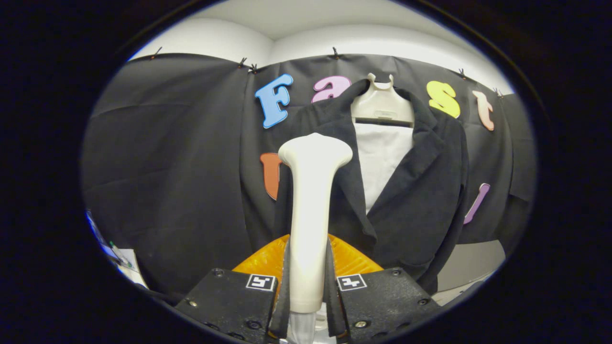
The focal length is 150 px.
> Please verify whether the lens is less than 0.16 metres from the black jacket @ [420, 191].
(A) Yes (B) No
B
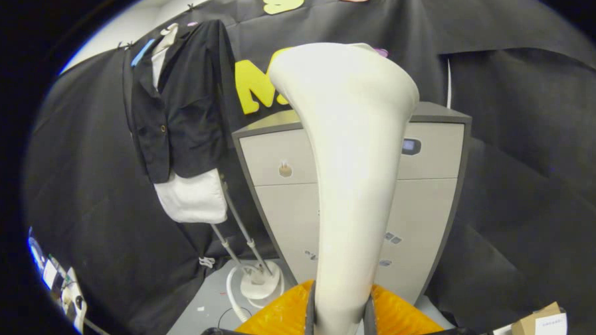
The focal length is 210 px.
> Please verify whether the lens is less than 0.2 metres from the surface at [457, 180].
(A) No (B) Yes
A
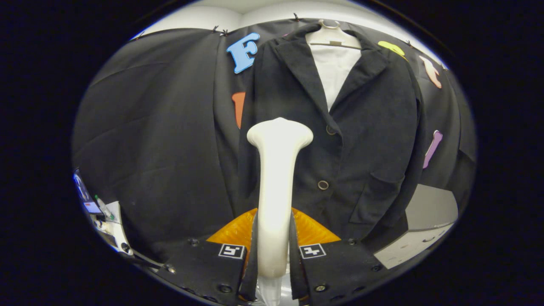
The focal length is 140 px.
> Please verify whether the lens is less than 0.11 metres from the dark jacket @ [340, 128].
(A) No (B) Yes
A
